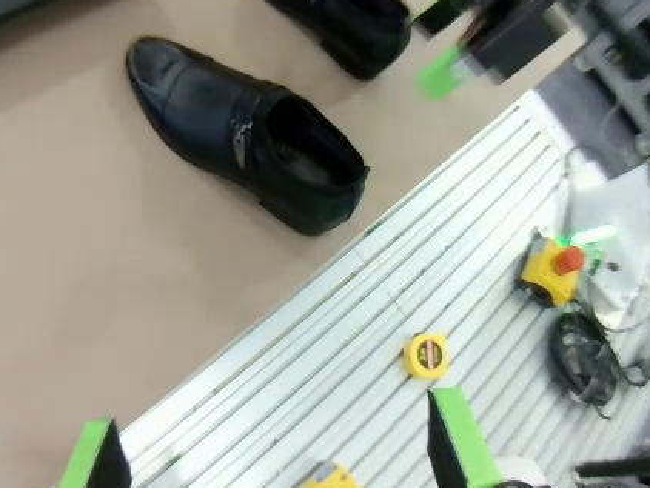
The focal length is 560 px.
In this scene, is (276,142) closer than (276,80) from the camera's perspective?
Yes

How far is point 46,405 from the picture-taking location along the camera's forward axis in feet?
1.36

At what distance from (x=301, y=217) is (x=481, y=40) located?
252 millimetres

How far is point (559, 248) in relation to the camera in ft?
2.67

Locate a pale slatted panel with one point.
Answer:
(311, 373)

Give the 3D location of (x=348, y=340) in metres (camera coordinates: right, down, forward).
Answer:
(0.031, 0.122, 0.700)

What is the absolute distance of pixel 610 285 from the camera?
2.881ft

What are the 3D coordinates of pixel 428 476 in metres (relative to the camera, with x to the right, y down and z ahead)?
(0.143, 0.306, 0.692)

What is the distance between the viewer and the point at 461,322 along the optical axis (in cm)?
77.9

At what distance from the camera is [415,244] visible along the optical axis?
2.568 ft

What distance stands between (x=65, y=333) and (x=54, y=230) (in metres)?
0.09

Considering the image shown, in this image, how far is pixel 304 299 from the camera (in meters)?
0.69

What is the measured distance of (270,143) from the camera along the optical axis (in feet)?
1.61

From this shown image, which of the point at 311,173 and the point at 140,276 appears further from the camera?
the point at 311,173

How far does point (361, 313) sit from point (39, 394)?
1.371 feet

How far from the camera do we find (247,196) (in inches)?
21.59

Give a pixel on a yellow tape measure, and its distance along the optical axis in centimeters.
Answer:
[427,356], 72.0 centimeters

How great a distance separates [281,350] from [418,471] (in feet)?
0.81

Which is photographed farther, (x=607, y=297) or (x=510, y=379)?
(x=607, y=297)
